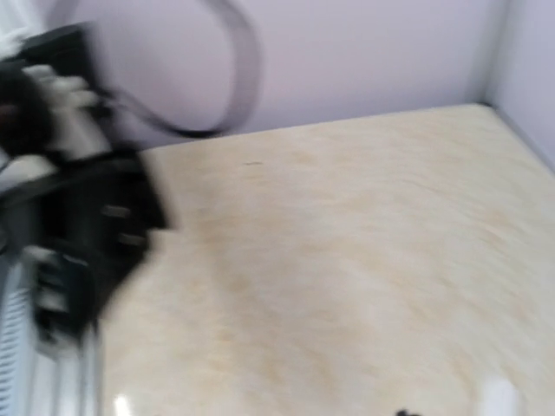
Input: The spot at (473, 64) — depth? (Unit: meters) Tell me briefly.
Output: Measured from the camera, the spot at (473, 64) is 0.827 meters away.
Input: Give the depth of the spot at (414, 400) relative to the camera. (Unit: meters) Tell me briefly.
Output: Looking through the camera, the spot at (414, 400) is about 0.411 meters away.
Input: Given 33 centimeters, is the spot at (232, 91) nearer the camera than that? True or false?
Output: False.
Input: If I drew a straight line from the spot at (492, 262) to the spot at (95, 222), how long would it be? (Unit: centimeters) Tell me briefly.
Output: The 3D distance between the spot at (492, 262) and the spot at (95, 222) comes to 49.6 centimeters.
